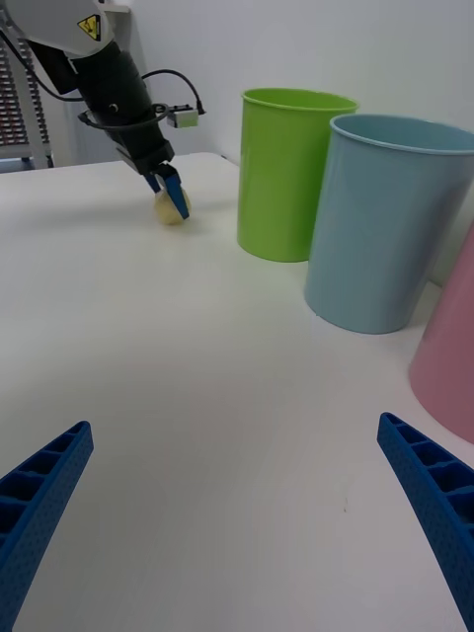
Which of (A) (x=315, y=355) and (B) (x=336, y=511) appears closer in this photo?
(B) (x=336, y=511)

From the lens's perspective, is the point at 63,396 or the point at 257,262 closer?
the point at 63,396

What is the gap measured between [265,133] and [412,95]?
0.20 m

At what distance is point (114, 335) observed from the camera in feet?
1.43

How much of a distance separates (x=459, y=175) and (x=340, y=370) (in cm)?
21.8

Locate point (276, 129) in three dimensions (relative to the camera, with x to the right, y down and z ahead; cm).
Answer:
(5.5, -23.8, 48.5)

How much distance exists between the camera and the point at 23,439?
1.049ft

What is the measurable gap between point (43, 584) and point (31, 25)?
1.640ft

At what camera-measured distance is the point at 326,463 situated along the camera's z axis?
329 millimetres

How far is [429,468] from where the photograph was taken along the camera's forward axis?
127mm

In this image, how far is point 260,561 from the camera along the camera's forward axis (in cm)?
26.4

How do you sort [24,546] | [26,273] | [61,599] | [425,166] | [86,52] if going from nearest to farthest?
[24,546]
[61,599]
[425,166]
[86,52]
[26,273]

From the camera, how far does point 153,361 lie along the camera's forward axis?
0.41m

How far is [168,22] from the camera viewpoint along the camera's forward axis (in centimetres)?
109.4

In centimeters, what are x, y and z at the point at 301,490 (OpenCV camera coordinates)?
(5.5, 13.6, 30.7)

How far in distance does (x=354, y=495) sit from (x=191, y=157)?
0.93m

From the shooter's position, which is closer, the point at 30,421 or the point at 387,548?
the point at 387,548

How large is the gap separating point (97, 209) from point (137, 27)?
100.2 centimetres

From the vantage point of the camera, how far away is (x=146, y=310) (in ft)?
1.57

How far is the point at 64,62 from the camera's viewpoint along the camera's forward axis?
454mm

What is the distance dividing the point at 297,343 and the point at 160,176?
34.3 centimetres

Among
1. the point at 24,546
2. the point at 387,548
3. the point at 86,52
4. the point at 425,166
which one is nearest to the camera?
the point at 24,546

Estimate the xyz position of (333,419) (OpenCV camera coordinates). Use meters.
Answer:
(0.095, 0.095, 0.368)
